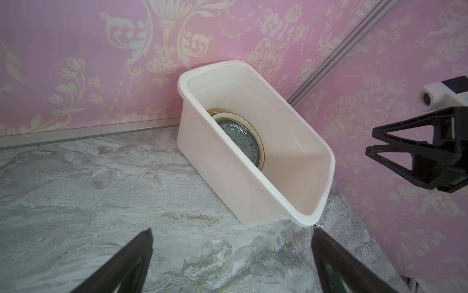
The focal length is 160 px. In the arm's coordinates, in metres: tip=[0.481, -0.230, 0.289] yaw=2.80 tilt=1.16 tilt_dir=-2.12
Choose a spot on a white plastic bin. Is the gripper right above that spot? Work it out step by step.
White plastic bin: pixel (304, 151)
Going straight down, the gripper lands at: (163, 265)
Offset right in the picture ~ 0.275 m
Offset up in the picture ~ 0.223 m
Picture right, in the arm's axes = (cos(yaw), sin(yaw)) = (cos(2.80), sin(2.80)) = (-0.942, 0.335)
Picture up, in the arm's axes = (-sin(yaw), cos(yaw)) = (-0.335, -0.942)
Move = offset right * picture right + offset up * picture up = 0.275 * (-0.942, 0.335) + 0.223 * (-0.335, -0.942) = (-0.334, -0.118) m
Target = tip + move = (0.481, -0.230) + (-0.334, -0.118) = (0.147, -0.348) m
Distance to move = sqrt((-0.334)**2 + (-0.118)**2) = 0.354 m
Lined up (within 0.02 m)? 0.354 >= 0.02, so no
